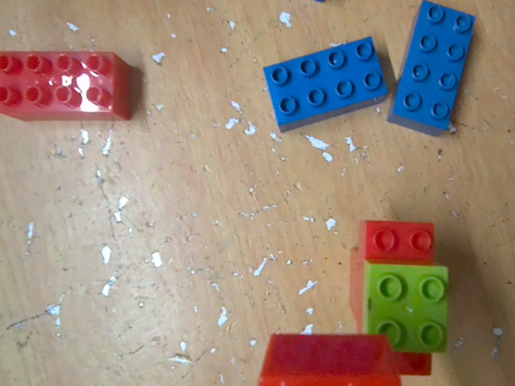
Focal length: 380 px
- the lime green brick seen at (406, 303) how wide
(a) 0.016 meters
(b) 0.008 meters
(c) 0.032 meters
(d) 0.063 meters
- (c)
